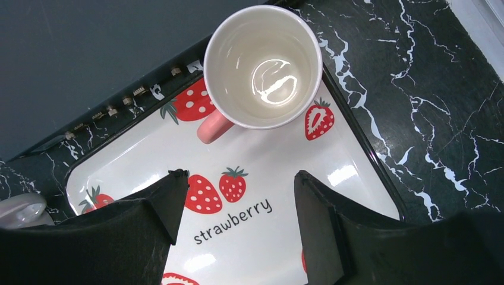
> what depth is the handle seen at [216, 124] at
(in centimetres) Digits only.
20.0
> What's the approach distance from the fingertips to the strawberry tray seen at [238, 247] in centimetres? Digits only.
2.2
> Question for the scene: gripper goes 20 cm ahead in its facing direction — is the pink mug still beyond it?
no
> I need to center on the handle seen at [216, 124]. Shift left or right?
left
> How far is the pink mug laterally from where the fingertips are in centimetres?
2.1 right
